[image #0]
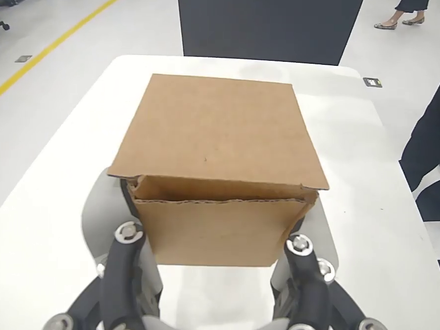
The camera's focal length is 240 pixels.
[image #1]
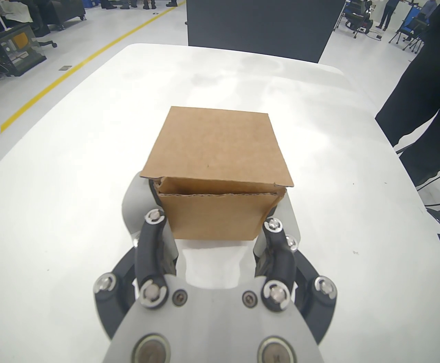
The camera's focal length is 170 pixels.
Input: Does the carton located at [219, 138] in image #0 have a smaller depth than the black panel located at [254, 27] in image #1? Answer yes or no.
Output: yes
